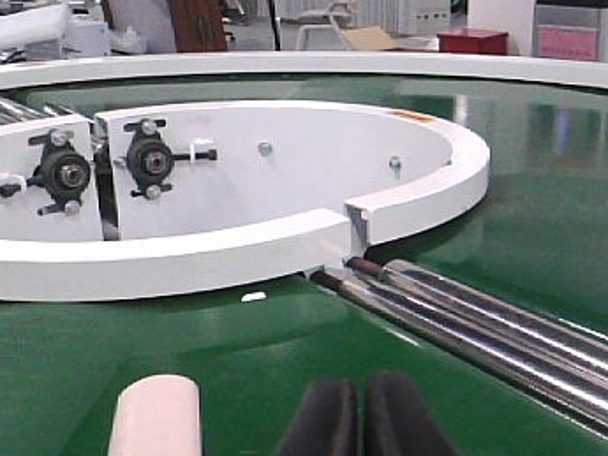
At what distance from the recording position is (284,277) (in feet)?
2.23

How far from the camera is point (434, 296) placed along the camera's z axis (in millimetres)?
637

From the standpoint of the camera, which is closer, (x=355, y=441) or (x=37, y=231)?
(x=355, y=441)

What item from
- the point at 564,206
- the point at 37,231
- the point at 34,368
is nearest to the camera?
the point at 34,368

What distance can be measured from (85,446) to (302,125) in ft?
2.42

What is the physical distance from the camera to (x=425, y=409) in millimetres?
104

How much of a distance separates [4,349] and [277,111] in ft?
2.12

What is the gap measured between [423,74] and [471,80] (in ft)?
0.34

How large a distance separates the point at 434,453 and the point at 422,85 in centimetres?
149.1

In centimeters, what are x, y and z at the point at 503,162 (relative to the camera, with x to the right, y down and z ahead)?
(23.4, -7.7, 101.2)

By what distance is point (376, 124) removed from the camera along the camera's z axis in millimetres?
1094

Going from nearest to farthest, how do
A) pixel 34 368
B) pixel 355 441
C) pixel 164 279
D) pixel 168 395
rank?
pixel 355 441 < pixel 168 395 < pixel 34 368 < pixel 164 279

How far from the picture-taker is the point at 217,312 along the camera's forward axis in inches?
24.49

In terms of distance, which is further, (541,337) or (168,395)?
(541,337)

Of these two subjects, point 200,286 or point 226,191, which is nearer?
point 200,286

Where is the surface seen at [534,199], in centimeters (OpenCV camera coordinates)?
(23.1, -2.8, 86.0)

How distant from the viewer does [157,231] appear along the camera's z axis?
1.18 meters

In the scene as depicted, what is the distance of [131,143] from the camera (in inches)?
44.54

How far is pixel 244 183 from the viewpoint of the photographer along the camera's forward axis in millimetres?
1177

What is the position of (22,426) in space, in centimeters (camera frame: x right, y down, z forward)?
(-15.4, 11.0, 49.3)

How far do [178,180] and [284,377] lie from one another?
671mm

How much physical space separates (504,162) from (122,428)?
0.72m

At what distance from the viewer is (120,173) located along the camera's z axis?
44.82 inches
